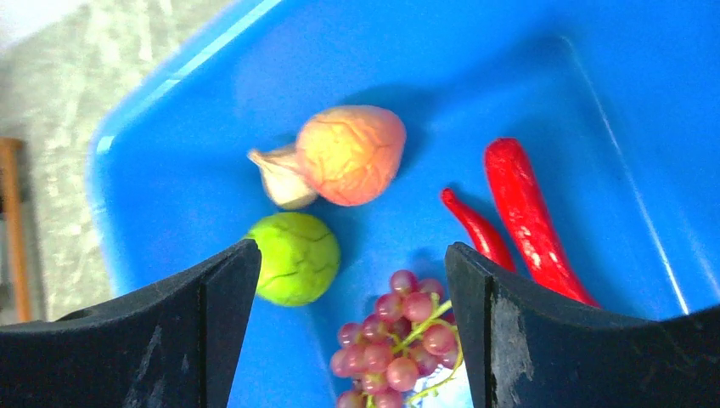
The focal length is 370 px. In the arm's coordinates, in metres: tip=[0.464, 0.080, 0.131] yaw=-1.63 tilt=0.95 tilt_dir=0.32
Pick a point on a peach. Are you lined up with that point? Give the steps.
Peach: at (351, 138)
Going straight down, the gripper lands at: (436, 227)
Error right in the image ≈ -0.031 m
Error up in the image ≈ 0.054 m
Image right, in the arm's axes = (cos(yaw), sin(yaw)) = (cos(-1.63), sin(-1.63)) = (-0.059, -0.998)
Image up, in the arm's axes = (-sin(yaw), cos(yaw)) = (0.998, -0.059)
Move = error right · image right + error up · image up = -0.031 · (-0.059, -0.998) + 0.054 · (0.998, -0.059) = (0.056, 0.028) m
Target = tip + move = (0.464, 0.080) + (0.056, 0.028) = (0.520, 0.108) m
Length of the move = √(0.056² + 0.028²) = 0.063 m
Lined up (within 0.02 m)? 0.063 ≥ 0.02, so no
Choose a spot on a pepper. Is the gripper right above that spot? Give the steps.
Pepper: at (509, 169)
Going straight down, the gripper lands at: (436, 227)
Error right in the image ≈ 0.050 m
Error up in the image ≈ 0.036 m
Image right, in the arm's axes = (cos(yaw), sin(yaw)) = (cos(-1.63), sin(-1.63)) = (-0.059, -0.998)
Image up, in the arm's axes = (-sin(yaw), cos(yaw)) = (0.998, -0.059)
Move = error right · image right + error up · image up = 0.050 · (-0.059, -0.998) + 0.036 · (0.998, -0.059) = (0.033, -0.052) m
Target = tip + move = (0.464, 0.080) + (0.033, -0.052) = (0.497, 0.028) m
Length of the move = √(0.033² + (-0.052)²) = 0.062 m
Lined up (within 0.02 m)? 0.062 ≥ 0.02, so no
